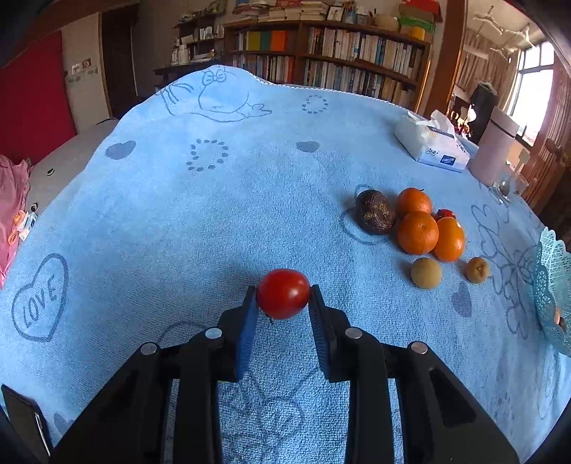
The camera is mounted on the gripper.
Looking at this photo, which side of the tissue pack located at (431, 142) holds the red tomato located at (282, 295), right or left?

left

For someone facing the lens head-on, which arm, left or right, would have to reach across their body to touch the tissue pack located at (431, 142)?

right

Leaving out the nearer of the red tomato located at (282, 295) and the tissue pack located at (431, 142) to the camera, is the tissue pack located at (431, 142) the one left?

yes

If the camera fired its flash, would the tissue pack located at (431, 142) catch more of that light than the red tomato located at (282, 295)?

no

